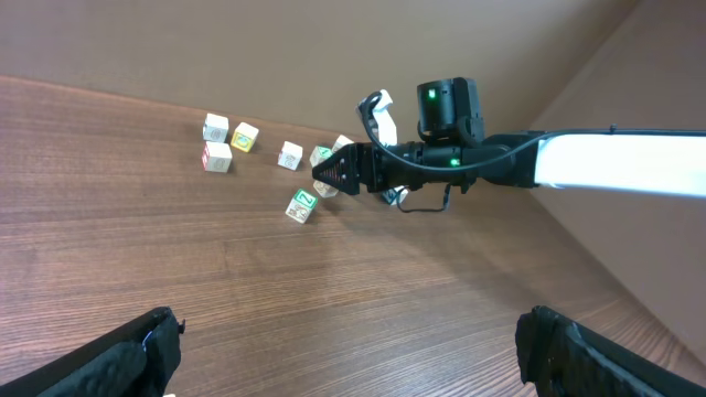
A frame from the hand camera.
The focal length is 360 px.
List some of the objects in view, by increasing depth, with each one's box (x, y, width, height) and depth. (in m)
- white cube block: [202, 141, 30, 31], 0.474 m
- white cube block: [286, 189, 32, 35], 0.488 m
- white cube block: [203, 114, 25, 28], 0.522 m
- white cube block: [231, 122, 28, 30], 0.541 m
- white cube block: [278, 141, 25, 30], 0.561 m

